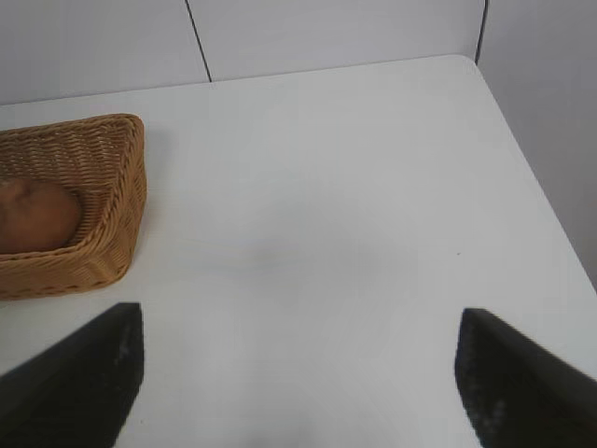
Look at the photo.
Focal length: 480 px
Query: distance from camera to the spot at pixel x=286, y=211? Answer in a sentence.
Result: In this image, the depth of the spot at pixel x=286, y=211 is roughly 0.509 metres.
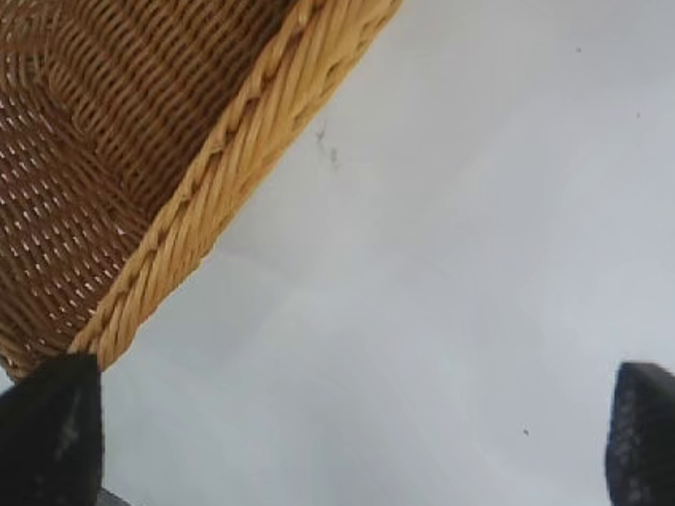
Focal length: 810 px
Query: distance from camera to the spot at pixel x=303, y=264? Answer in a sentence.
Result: In this image, the depth of the spot at pixel x=303, y=264 is roughly 0.335 metres.
